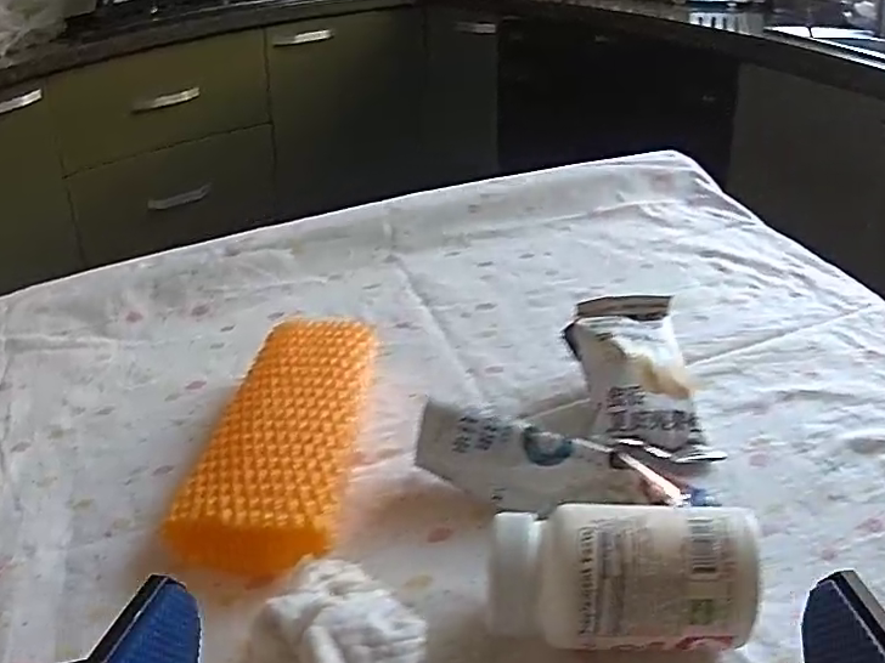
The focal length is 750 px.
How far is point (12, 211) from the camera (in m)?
1.25
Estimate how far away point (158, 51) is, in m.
1.29
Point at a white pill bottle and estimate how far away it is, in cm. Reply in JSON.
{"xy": [596, 576], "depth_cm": 21.0}
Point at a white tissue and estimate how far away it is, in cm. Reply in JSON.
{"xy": [339, 641], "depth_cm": 19.4}
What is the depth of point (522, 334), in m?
0.40
